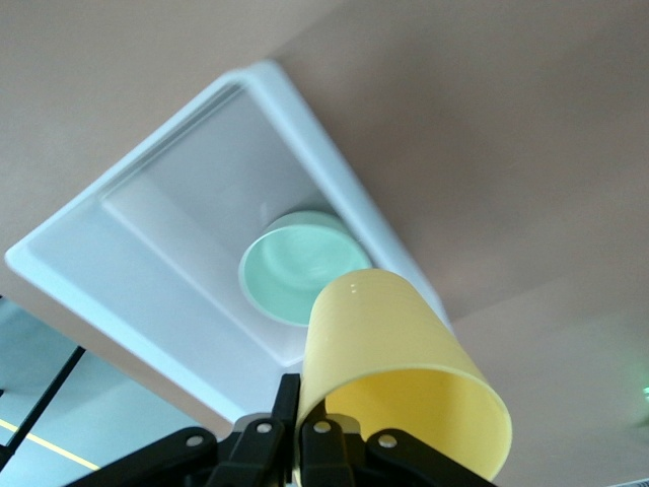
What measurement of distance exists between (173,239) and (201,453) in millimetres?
334

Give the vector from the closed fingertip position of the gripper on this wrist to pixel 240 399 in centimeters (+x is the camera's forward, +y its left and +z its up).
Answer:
(30.0, 9.3, -11.7)

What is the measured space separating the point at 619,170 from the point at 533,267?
0.118 m

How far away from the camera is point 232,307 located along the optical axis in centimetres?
46.5

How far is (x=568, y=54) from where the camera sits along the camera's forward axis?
0.948ft

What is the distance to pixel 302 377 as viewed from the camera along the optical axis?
0.510 feet

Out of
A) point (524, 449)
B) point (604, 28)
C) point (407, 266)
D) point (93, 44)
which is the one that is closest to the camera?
point (604, 28)

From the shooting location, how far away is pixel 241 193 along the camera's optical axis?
371 mm

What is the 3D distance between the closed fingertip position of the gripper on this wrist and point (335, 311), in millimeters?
38

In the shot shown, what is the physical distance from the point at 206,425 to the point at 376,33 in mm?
605

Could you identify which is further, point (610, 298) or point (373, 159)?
point (610, 298)

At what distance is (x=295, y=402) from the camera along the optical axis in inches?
5.45

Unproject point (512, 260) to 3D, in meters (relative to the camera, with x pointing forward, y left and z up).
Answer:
(0.406, -0.192, -0.013)

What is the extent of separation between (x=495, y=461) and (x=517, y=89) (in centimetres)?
27.3

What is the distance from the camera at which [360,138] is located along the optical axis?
1.099 ft

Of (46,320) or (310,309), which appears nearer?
(310,309)

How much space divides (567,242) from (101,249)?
1.508 feet

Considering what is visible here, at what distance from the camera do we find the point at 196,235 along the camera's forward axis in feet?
1.322

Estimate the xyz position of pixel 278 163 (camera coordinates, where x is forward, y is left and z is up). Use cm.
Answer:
(35.1, 4.4, 7.5)

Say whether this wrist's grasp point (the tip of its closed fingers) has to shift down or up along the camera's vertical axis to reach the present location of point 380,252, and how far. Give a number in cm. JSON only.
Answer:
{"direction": "up", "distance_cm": 5.9}

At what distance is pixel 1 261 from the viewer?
434 mm

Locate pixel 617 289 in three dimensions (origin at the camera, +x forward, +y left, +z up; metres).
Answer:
(0.423, -0.314, -0.045)

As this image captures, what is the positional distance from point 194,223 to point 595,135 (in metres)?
0.370

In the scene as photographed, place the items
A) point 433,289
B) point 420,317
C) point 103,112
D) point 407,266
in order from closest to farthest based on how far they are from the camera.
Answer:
point 420,317 → point 103,112 → point 407,266 → point 433,289

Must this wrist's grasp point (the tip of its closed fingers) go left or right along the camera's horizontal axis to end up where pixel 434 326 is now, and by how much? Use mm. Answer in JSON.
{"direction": "right", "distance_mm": 53}

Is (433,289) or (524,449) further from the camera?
(524,449)

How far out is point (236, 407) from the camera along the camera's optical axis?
0.456m
